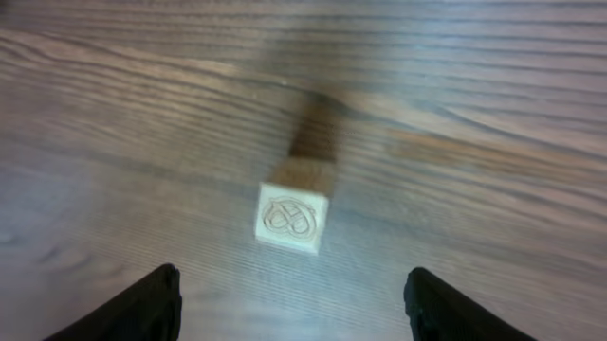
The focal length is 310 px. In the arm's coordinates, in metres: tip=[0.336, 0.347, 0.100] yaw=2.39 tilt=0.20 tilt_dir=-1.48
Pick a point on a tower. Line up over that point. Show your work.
Tower: at (291, 218)
Going straight down, the gripper lands at: (314, 223)
Gap right in the picture ~ -0.010 m
Gap up in the picture ~ 0.002 m
Picture right, in the arm's axes = (cos(yaw), sin(yaw)) = (cos(2.39), sin(2.39)) = (-0.731, 0.683)
Picture up, in the arm's axes = (-sin(yaw), cos(yaw)) = (-0.683, -0.731)
Move = gap right * picture right + gap up * picture up = -0.010 * (-0.731, 0.683) + 0.002 * (-0.683, -0.731) = (0.006, -0.008) m
New position = tip + move = (0.336, 0.347) + (0.006, -0.008) = (0.342, 0.339) m
Length of the move = sqrt(0.006**2 + (-0.008)**2) = 0.010 m
Lined up before moving (within 0.02 m)? 0.010 < 0.02, so yes
